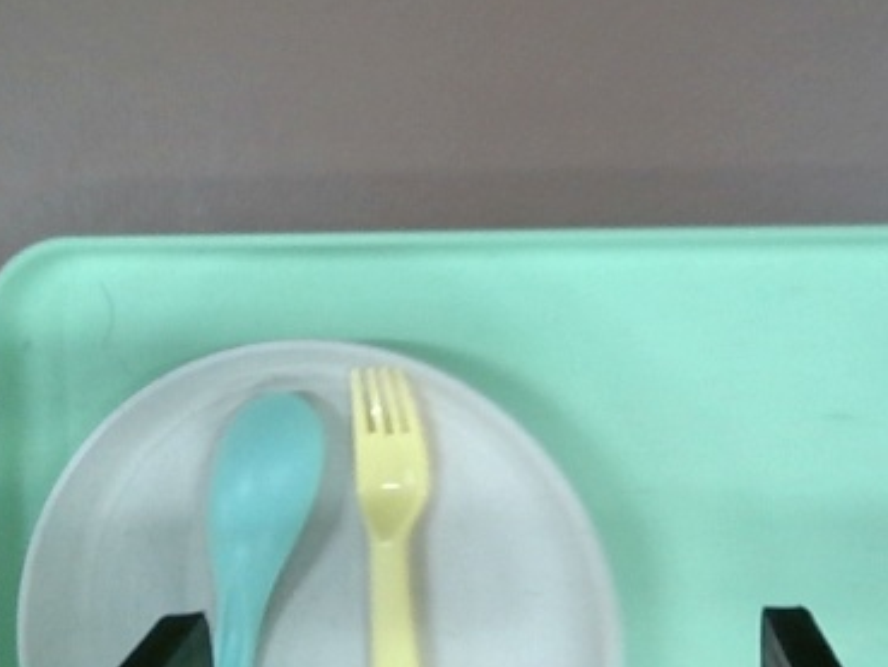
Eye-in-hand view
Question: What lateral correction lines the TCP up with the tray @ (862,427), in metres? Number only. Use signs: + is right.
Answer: +0.115

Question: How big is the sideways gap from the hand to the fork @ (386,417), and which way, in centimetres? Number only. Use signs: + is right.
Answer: -4.2

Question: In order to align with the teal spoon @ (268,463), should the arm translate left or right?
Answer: left

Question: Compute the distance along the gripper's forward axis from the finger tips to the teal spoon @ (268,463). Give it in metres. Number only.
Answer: 0.141

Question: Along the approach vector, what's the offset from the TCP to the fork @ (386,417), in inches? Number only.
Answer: 5.8

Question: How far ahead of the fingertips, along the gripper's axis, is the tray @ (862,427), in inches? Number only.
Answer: 5.6

